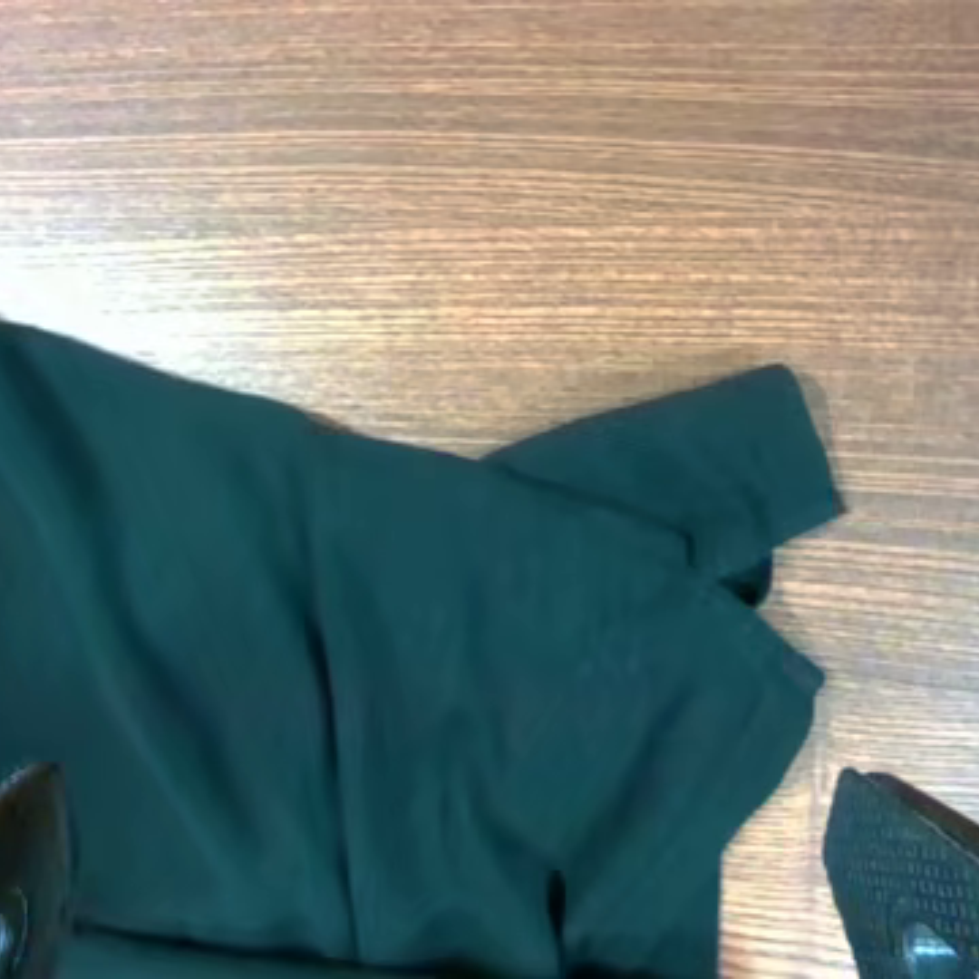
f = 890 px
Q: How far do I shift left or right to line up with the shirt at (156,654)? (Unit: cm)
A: 10.1 cm to the left
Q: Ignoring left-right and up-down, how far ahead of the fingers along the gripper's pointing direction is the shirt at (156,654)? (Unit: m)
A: 0.160 m
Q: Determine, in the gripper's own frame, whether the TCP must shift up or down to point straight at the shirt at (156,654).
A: down
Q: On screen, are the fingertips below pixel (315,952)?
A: no
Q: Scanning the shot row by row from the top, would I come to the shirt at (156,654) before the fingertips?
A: yes
